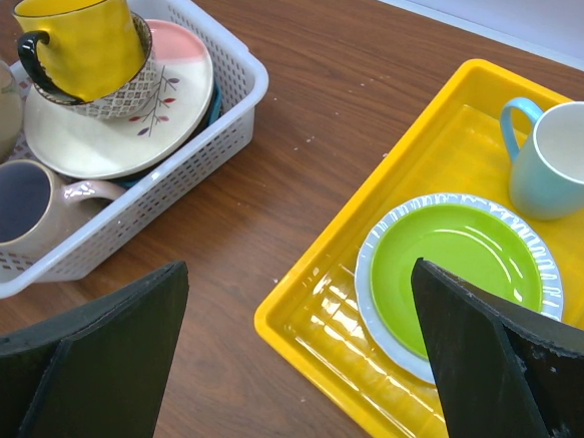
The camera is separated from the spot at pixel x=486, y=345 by 88 mm.
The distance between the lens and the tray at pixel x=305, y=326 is 398 mm.
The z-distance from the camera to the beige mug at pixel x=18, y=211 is 374 mm.
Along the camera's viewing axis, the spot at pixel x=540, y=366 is 68 mm out.
